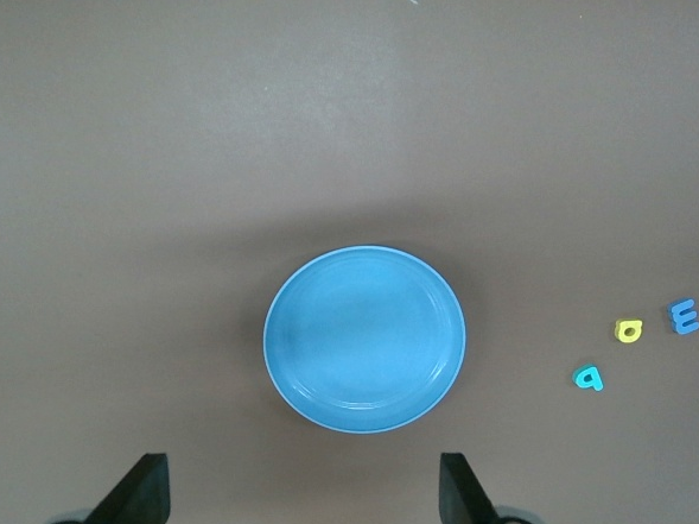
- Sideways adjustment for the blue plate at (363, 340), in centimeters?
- right by 3.9 cm
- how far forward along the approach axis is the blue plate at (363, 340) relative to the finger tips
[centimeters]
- 30.4 cm
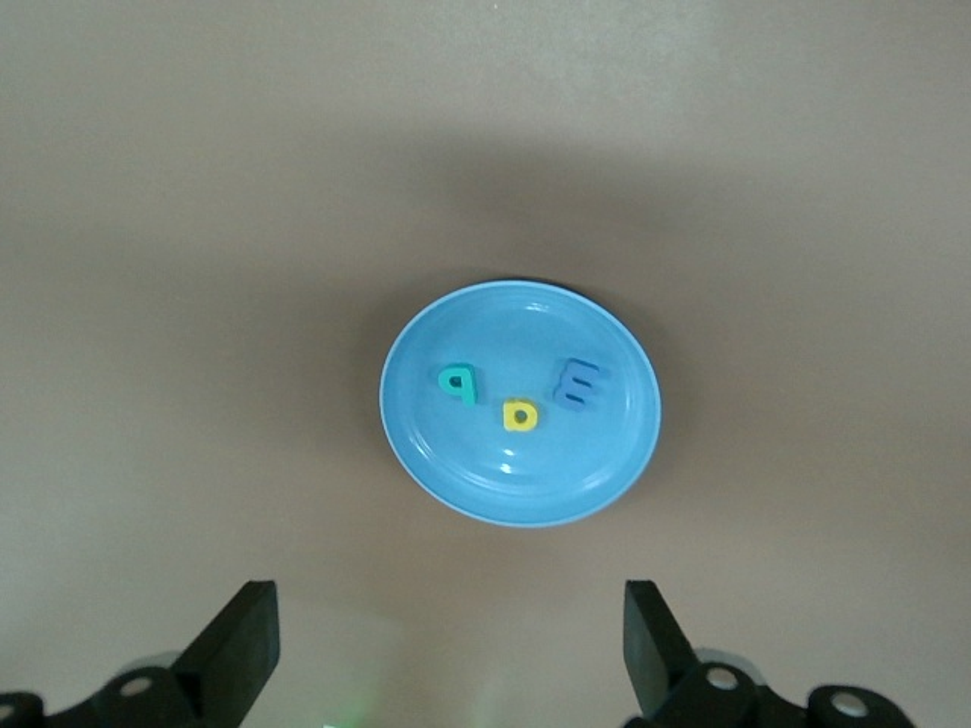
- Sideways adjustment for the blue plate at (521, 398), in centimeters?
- right by 3.2 cm
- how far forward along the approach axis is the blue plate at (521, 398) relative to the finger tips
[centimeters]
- 26.9 cm
